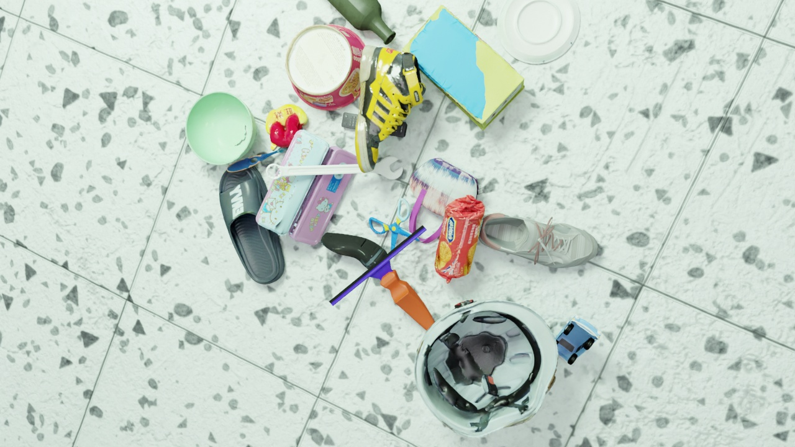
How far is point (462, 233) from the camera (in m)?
1.056
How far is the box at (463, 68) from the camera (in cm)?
110.4
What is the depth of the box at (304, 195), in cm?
115.6
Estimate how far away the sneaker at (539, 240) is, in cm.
108.5
